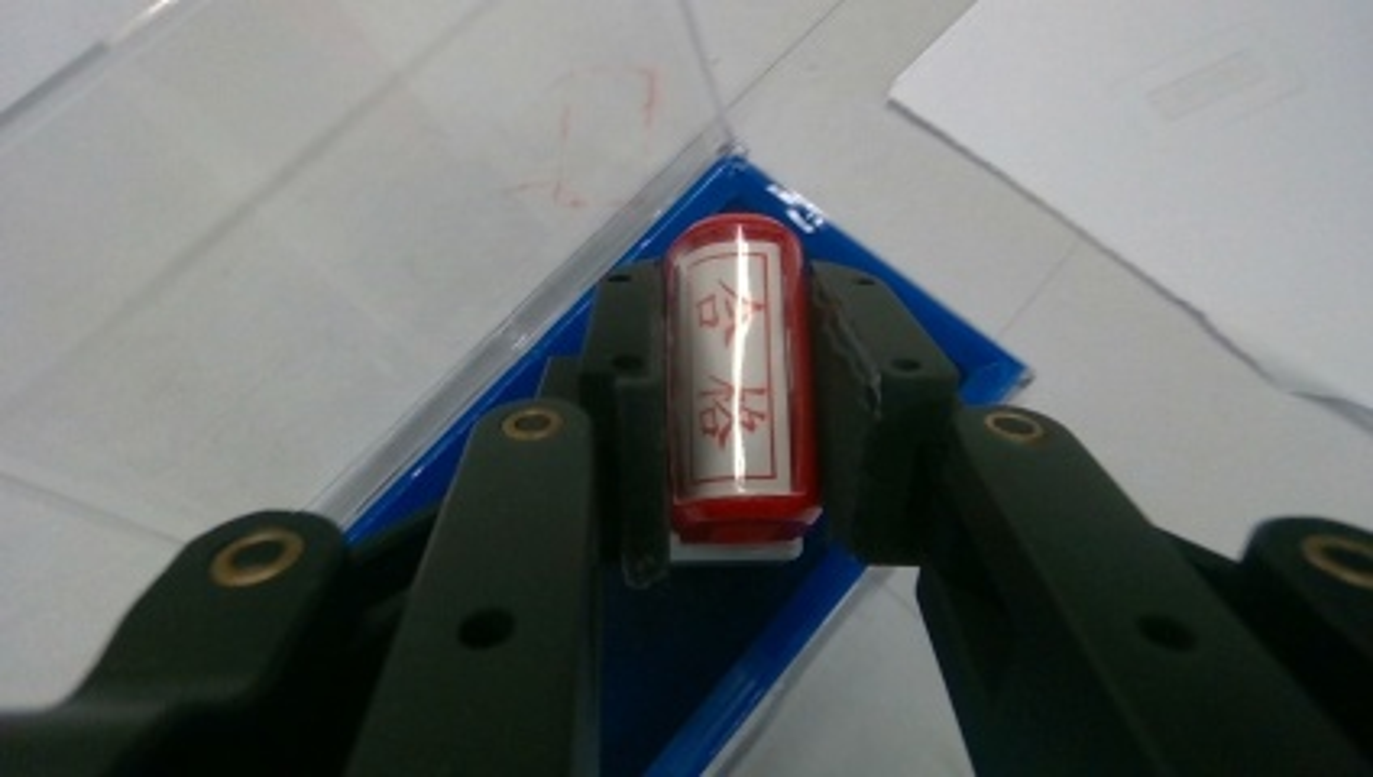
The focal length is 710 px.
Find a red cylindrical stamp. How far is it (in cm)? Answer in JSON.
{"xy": [746, 490], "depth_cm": 10.0}
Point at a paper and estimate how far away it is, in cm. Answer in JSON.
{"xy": [1170, 114], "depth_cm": 18.1}
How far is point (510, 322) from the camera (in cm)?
17.1
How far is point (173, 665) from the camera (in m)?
0.05
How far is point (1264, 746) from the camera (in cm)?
4.5
